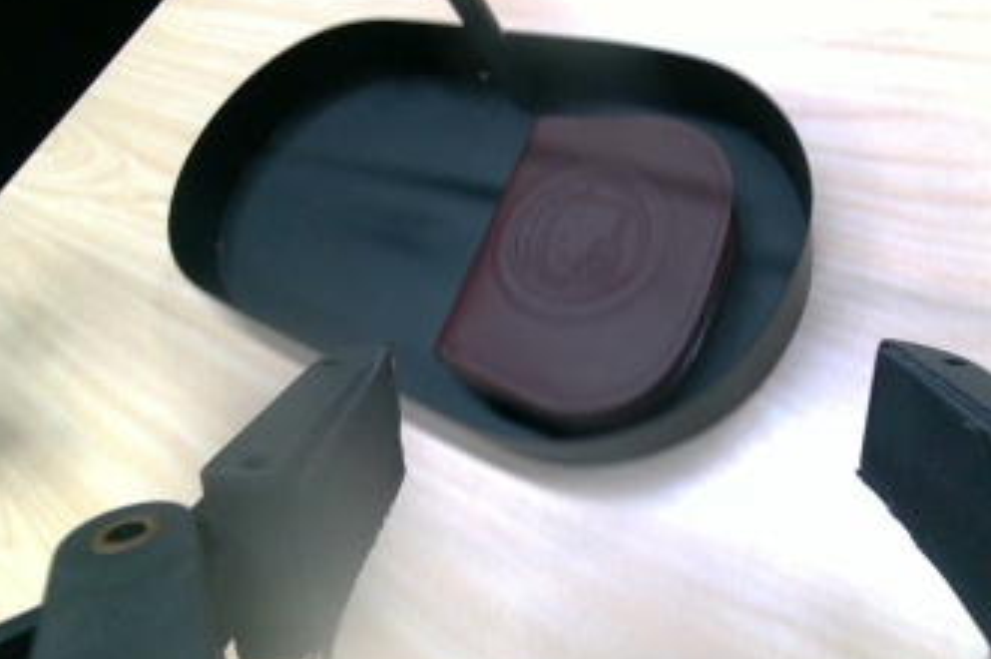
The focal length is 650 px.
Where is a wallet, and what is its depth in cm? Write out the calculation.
Location: (591, 274)
Endpoints: (535, 417), (669, 119)
Apparent size = √((669 − 535)² + (417 − 119)²) = 327 px
True size ≈ 11.0 cm
Distance = focal length × true size ÷ apparent size = 650 × 11.0 ÷ 327 = 21.9 cm
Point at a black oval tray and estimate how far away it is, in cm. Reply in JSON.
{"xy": [211, 172], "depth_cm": 32.4}
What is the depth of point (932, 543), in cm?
8.3
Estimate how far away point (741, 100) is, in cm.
22.7
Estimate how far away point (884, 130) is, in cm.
22.6
